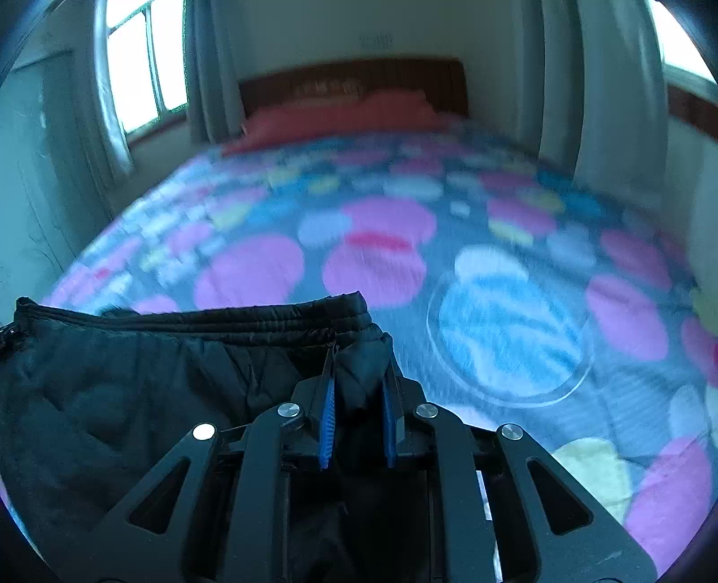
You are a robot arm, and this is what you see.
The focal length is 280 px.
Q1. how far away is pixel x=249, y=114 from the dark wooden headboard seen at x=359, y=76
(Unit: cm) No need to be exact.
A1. 61 centimeters

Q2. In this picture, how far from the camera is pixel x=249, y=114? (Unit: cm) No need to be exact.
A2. 119 centimeters

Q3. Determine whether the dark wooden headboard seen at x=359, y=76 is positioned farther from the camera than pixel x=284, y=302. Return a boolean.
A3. true

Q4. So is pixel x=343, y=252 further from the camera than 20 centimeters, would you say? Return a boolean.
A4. true

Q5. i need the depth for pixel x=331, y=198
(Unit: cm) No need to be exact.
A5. 45 centimeters

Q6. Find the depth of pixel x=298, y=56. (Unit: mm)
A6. 1046 millimeters

